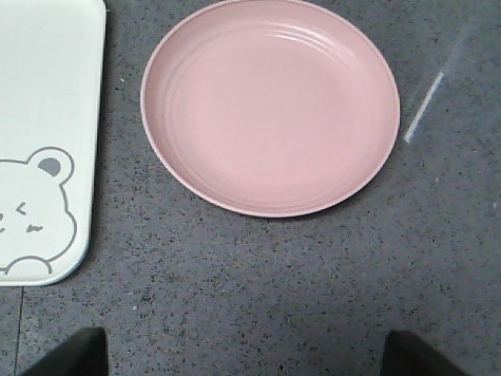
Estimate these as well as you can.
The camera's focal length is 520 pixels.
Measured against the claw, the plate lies right.
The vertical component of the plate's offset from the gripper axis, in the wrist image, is 1.8 cm up.
